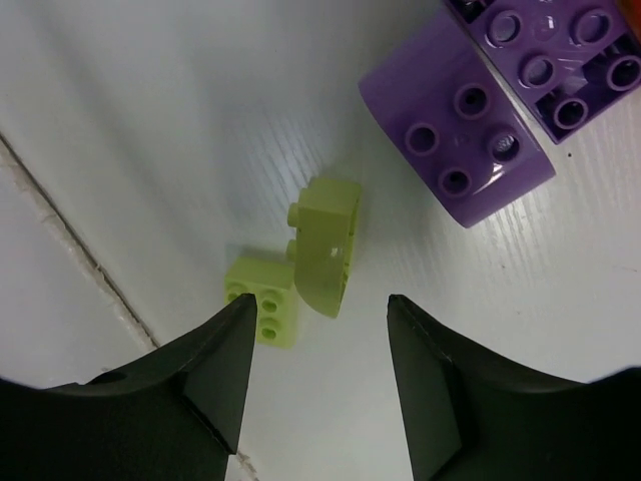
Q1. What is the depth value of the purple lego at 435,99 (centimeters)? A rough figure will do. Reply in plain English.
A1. The distance from the camera to the purple lego at 435,99 is 11 centimeters.

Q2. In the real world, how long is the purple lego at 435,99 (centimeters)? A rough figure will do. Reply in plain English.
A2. Judging from the image, the purple lego at 435,99 is about 6 centimeters long.

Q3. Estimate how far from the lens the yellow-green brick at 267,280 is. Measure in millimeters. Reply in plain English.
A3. The yellow-green brick at 267,280 appears at a camera distance of 177 millimeters.

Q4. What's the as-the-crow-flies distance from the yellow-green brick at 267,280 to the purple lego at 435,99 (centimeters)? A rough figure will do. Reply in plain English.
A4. In the real scene, the yellow-green brick at 267,280 and the purple lego at 435,99 are separated by 10 centimeters, point to point.

